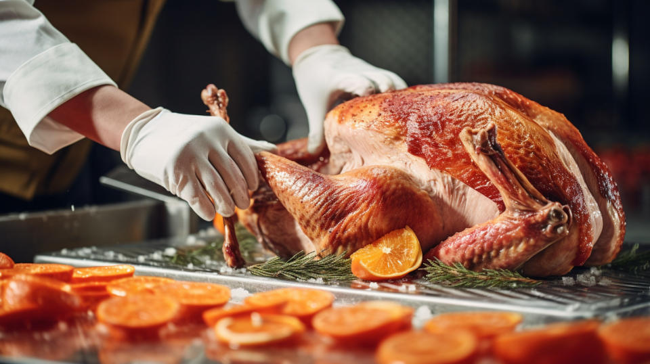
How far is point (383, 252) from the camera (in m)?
1.294
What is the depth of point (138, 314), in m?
1.105
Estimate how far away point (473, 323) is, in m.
1.078
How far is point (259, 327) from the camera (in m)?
1.073
